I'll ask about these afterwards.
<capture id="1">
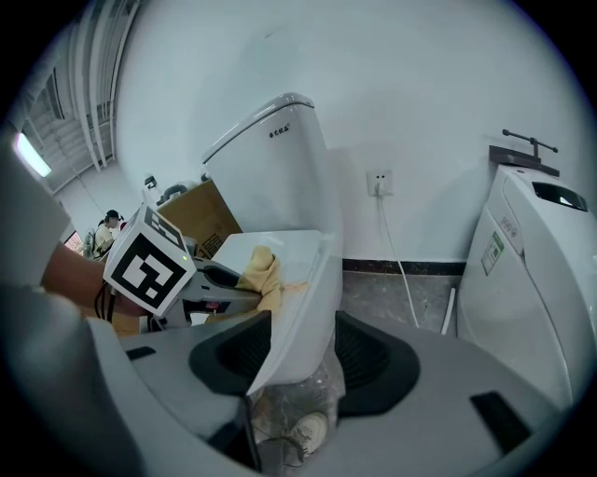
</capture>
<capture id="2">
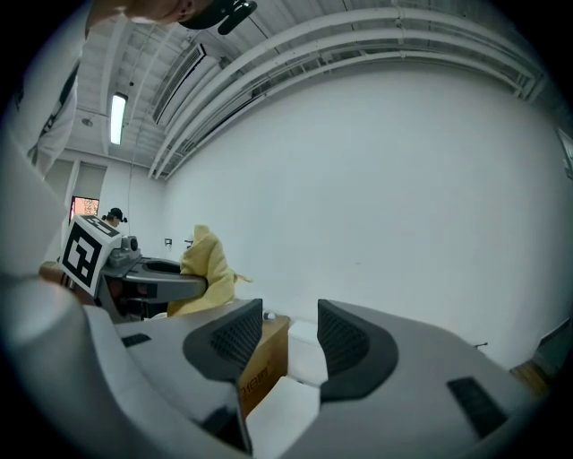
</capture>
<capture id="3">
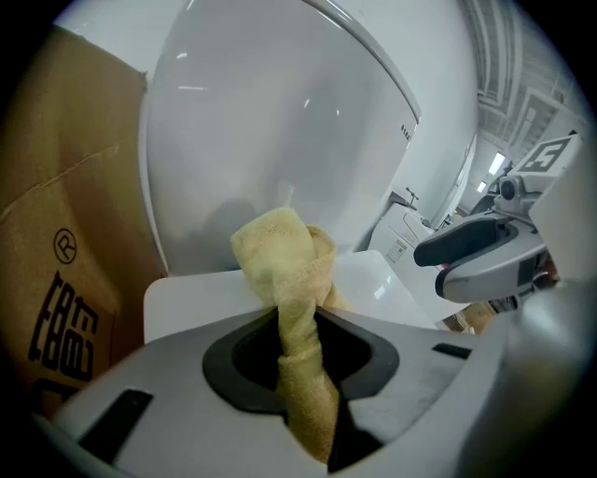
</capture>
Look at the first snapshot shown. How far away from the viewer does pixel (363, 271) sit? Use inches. 27.0 inches
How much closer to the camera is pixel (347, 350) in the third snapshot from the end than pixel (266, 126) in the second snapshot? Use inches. 37.8 inches
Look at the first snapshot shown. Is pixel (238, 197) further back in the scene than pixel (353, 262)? no
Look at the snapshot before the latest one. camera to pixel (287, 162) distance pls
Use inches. 35.1 inches
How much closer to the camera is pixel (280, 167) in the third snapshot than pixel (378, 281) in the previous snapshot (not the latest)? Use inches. 18.1 inches
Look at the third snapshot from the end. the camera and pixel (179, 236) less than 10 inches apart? yes
